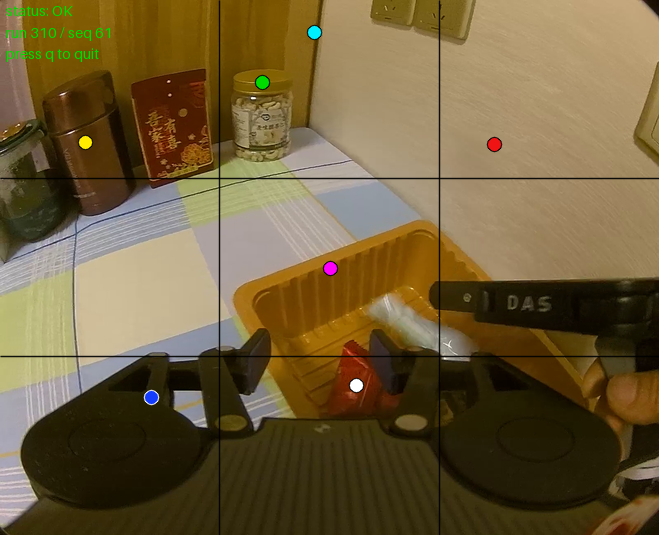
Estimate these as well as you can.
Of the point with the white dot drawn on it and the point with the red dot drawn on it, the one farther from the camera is the point with the red dot drawn on it.
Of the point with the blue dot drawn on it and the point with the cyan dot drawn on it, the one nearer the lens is the point with the blue dot drawn on it.
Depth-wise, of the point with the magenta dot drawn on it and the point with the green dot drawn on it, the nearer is the point with the magenta dot drawn on it.
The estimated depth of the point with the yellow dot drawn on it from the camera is 29.4cm.
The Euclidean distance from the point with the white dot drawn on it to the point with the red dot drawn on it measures 28.9cm.
